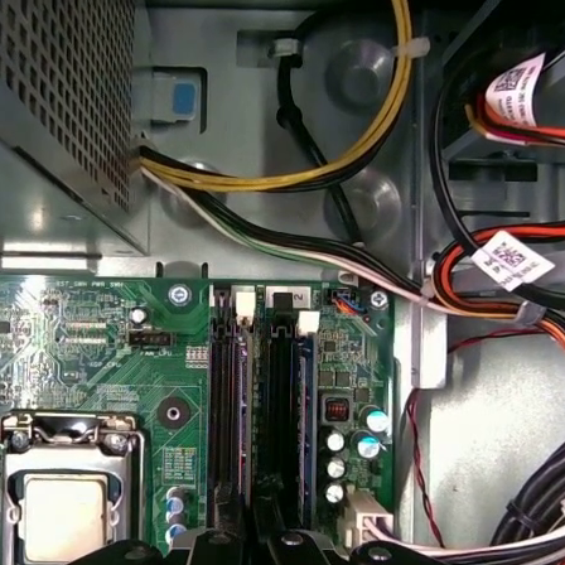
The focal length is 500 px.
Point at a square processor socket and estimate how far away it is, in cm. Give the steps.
Location: (69, 497)
Edge pixels: (20, 519), (106, 519)
Size in the image = 106 − 20 = 86 px
Physical size ≈ 3.1 cm
Distance from the camera = focal length × physical size / size in the image = 500 × 3.1 / 86 = 18.0 cm
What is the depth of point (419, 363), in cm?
18.8
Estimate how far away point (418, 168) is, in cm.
19.0
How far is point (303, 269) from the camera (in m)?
0.19
